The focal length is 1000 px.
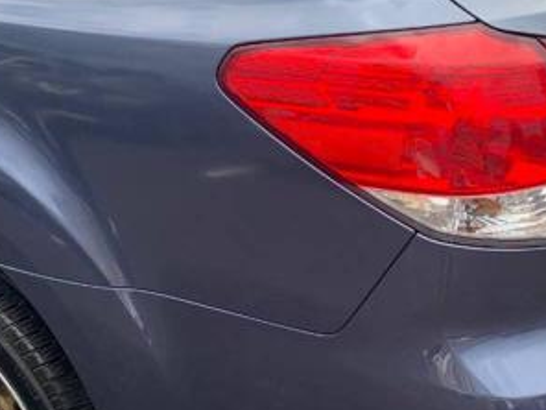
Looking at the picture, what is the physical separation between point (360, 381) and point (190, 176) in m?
0.37

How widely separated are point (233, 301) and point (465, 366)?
1.11 feet

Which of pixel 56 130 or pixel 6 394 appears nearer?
pixel 56 130

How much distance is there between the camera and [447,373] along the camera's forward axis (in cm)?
139

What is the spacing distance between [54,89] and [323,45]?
1.49 ft

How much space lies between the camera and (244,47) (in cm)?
139

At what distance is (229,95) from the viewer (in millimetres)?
1399

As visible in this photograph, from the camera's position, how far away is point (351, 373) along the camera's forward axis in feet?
4.71

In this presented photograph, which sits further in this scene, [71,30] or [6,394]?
[6,394]

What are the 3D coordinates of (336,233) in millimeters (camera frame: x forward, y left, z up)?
(1382, -86, -38)

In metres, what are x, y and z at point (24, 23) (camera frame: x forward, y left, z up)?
(1.59, 0.40, 0.30)

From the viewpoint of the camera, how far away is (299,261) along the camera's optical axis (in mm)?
1416

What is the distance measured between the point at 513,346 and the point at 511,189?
22 cm

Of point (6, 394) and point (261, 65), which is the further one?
point (6, 394)

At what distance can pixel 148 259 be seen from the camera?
153cm

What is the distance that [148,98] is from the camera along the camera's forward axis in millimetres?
1463

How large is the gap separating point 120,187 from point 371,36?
451 mm

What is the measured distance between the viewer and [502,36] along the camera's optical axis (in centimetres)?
134

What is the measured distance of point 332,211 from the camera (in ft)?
4.51

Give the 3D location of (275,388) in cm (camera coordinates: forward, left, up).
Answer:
(150, 0, -27)

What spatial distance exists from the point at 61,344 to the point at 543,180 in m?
0.83
